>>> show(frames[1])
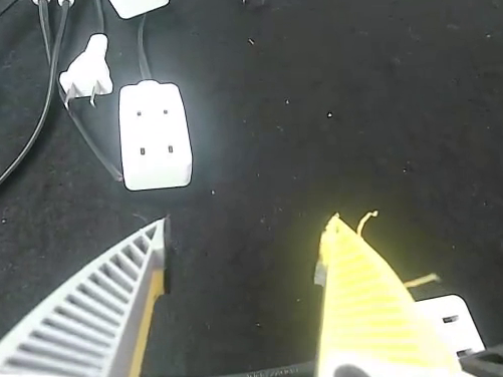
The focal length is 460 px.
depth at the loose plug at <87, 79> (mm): 216
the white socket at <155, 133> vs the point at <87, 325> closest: point at <87, 325>
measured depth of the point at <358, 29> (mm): 277
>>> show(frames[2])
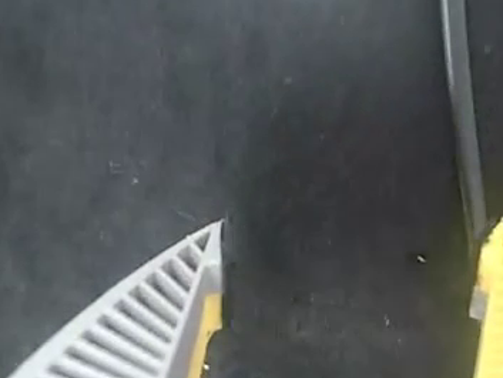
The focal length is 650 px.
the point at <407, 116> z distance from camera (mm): 129
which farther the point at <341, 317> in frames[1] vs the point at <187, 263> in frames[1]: point at <187, 263> in frames[1]
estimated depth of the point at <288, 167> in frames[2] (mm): 131
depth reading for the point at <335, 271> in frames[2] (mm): 138
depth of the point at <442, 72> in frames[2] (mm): 126
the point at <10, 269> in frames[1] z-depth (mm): 182
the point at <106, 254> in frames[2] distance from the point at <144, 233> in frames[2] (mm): 9
